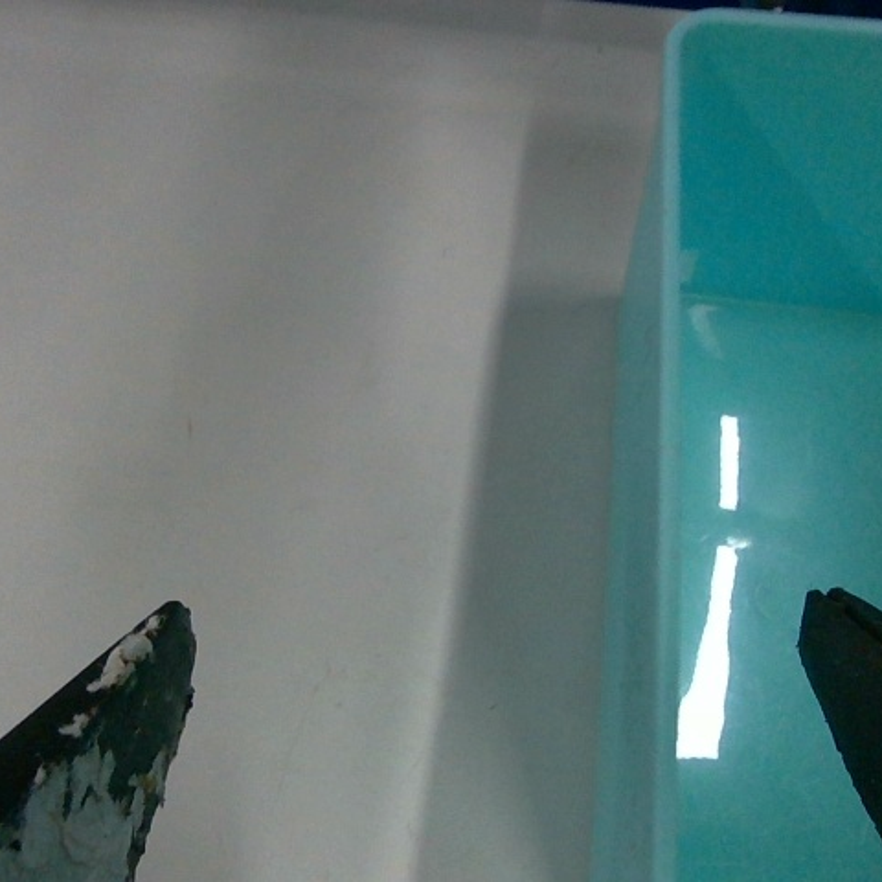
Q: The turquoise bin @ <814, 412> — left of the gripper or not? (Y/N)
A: N
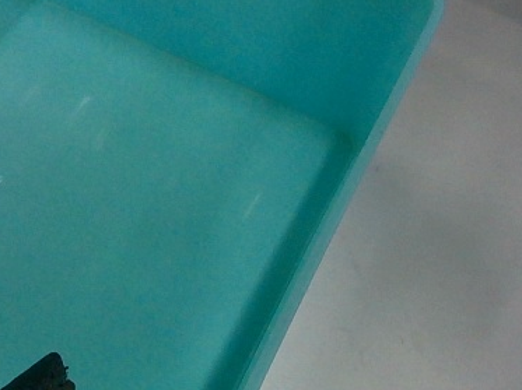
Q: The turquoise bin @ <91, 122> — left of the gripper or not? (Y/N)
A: Y
